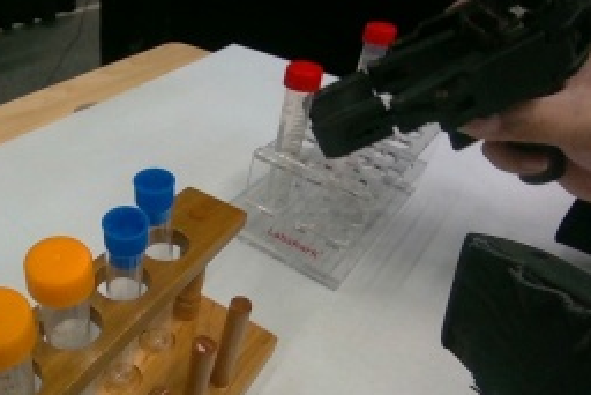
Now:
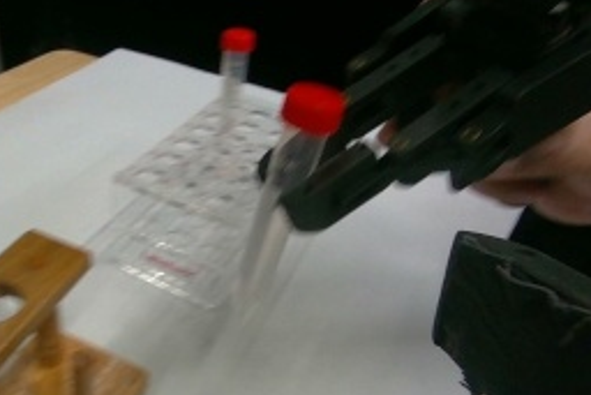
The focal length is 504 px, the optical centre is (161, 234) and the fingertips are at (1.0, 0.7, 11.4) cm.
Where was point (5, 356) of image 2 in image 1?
[167, 299]
